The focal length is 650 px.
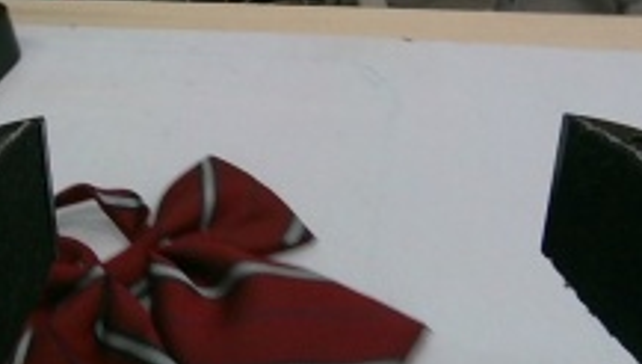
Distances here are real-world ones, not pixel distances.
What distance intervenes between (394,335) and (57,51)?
0.857 ft

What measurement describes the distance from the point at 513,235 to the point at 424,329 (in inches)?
2.30

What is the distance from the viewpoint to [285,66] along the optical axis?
13.02 inches

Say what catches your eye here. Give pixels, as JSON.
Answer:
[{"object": "bow tie", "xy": [199, 353]}]

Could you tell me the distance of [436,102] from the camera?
30.4cm

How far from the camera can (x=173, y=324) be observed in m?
0.196

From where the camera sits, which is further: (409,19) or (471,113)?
(409,19)

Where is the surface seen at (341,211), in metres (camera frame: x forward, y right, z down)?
(0.253, 0.007, 0.011)

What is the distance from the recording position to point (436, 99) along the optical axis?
30.5cm

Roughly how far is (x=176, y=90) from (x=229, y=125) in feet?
0.146

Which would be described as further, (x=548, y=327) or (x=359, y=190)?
(x=359, y=190)

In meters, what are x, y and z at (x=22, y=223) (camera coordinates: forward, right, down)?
(0.085, -0.041, 0.006)

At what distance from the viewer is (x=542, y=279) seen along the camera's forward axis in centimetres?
22.8

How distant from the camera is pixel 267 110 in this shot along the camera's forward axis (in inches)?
11.96

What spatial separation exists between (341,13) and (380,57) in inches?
2.67

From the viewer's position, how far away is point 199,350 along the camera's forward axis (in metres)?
0.189

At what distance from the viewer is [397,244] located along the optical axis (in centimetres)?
24.0

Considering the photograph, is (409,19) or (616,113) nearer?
(616,113)
